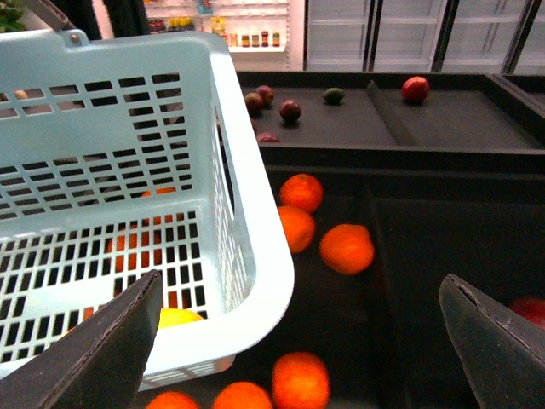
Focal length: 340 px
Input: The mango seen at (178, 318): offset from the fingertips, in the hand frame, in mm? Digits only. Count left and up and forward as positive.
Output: (+90, -158, +129)
